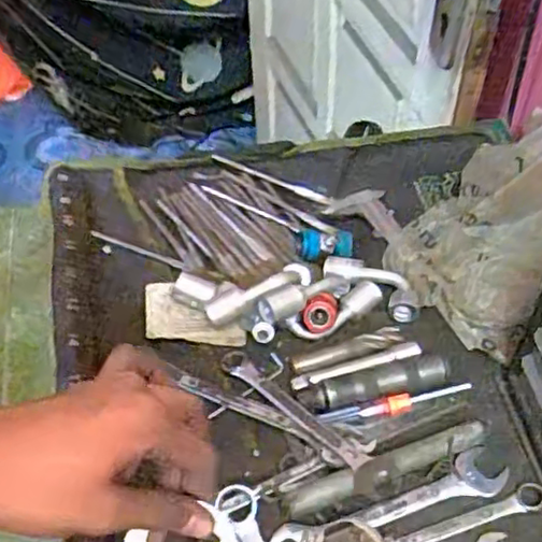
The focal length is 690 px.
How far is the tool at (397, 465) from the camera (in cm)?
55.9
